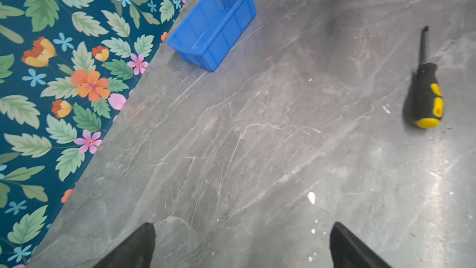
end effector lateral offset to the screwdriver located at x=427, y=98: right: 21.9cm
the screwdriver axial distance ahead of gripper: 13.9cm
the screwdriver vert. offset from the gripper's centerline, wrist cam: up: 2.5cm
